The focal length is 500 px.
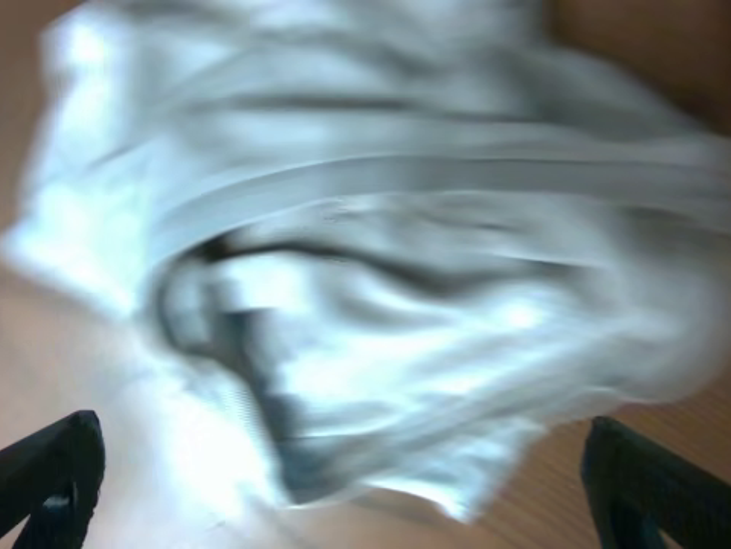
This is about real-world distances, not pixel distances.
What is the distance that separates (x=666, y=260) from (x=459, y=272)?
0.297ft

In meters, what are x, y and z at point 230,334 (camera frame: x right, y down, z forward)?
(-0.068, 0.030, 0.246)

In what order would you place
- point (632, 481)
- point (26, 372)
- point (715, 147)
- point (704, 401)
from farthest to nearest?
point (26, 372)
point (704, 401)
point (715, 147)
point (632, 481)

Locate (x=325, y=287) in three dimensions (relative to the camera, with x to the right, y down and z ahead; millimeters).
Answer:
(-20, 6, 239)

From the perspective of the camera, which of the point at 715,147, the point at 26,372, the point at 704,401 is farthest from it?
the point at 26,372

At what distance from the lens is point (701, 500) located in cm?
6.8

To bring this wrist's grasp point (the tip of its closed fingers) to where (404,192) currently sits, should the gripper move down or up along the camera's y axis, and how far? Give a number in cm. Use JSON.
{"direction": "up", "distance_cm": 7.2}

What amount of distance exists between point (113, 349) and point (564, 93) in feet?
0.842

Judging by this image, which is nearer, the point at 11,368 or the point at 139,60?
the point at 139,60

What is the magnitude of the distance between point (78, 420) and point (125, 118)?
190mm

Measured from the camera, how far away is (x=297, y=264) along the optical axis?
0.238m

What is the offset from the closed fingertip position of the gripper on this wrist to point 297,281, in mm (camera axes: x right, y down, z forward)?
(-28, -31, 145)

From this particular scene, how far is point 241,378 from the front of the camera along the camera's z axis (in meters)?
0.249

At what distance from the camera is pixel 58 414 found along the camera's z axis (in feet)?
0.900

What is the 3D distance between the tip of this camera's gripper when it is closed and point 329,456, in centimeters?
17.8

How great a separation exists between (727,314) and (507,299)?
96 millimetres

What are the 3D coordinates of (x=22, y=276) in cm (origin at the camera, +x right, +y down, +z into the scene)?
(-18.7, 0.1, 25.9)

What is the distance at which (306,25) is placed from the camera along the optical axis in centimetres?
21.9

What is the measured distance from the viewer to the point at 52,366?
0.881ft

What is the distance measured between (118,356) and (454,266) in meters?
0.185

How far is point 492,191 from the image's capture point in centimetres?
22.6

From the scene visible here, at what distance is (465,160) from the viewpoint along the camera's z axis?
22.5 centimetres

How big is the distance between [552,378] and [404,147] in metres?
0.131

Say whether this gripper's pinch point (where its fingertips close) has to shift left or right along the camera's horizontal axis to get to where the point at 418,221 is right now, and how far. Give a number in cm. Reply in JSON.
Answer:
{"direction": "right", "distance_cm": 2.9}

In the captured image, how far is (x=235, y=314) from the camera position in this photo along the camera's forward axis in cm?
24.5

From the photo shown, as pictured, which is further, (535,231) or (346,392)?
(346,392)

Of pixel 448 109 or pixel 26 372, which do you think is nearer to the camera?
pixel 448 109
